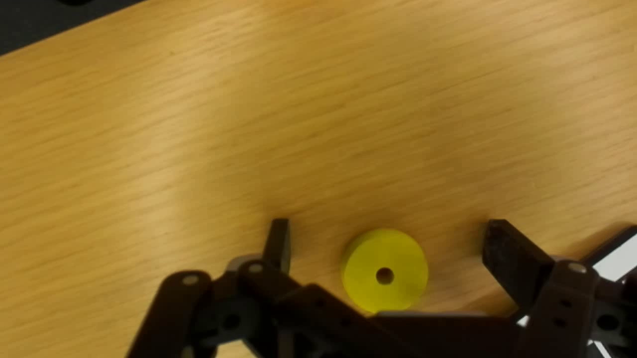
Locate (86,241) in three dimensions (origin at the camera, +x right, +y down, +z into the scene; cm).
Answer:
(-10.2, 2.6, 15.9)

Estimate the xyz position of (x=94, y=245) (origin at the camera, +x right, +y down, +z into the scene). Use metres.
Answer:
(-0.098, 0.028, 0.160)

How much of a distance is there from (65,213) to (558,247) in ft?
0.709

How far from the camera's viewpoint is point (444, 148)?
156 mm

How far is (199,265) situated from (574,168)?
0.552ft

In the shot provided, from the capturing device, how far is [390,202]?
159mm

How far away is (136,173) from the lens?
0.155 m

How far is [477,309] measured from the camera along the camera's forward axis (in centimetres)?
16.6

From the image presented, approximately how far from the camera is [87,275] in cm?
16.2

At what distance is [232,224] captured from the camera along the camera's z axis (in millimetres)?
159

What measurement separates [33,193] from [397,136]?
15.7cm

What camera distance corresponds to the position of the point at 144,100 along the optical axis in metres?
0.151

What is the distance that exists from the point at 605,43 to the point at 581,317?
0.123m

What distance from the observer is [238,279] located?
0.112 metres
